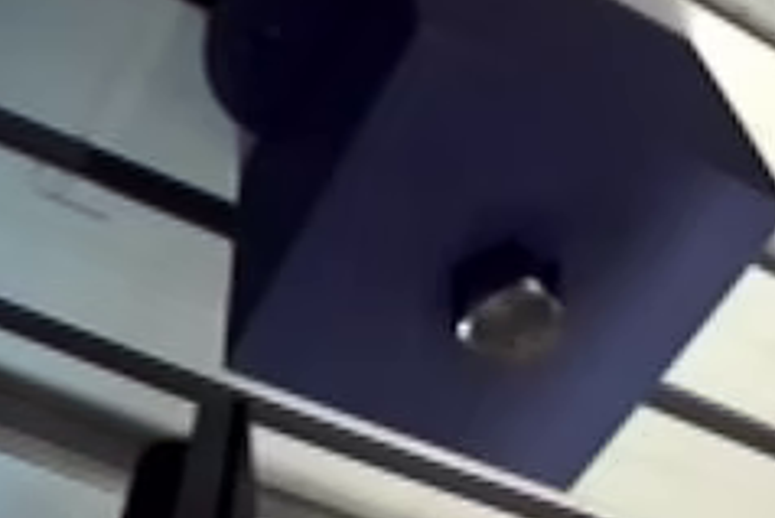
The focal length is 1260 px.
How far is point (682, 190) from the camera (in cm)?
20.4
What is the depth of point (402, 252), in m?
0.21
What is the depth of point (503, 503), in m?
0.35
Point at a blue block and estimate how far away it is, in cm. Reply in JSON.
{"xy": [415, 144], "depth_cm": 19.8}
